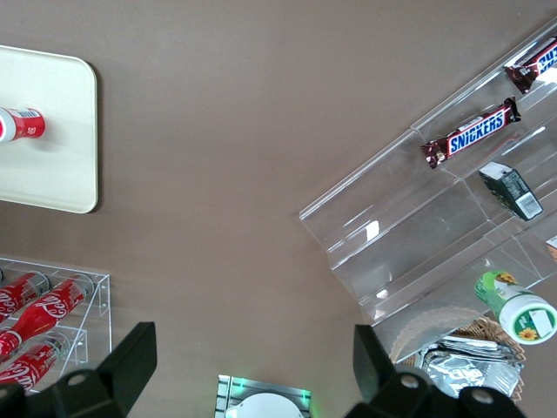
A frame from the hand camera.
1. Give me the direct distance from the spot at pixel x=414, y=223 to the spot at pixel x=254, y=164.
[A] 292 mm
[B] 81 mm
[C] 552 mm
[D] 154 mm
A
2. If I drew a straight line from the spot at pixel x=181, y=76 to the spot at pixel x=226, y=84, how long would it be?
[A] 72 mm
[B] 154 mm
A
3. The spot at pixel x=114, y=217 closer than 310 mm to the lens?
[A] Yes
[B] No
B
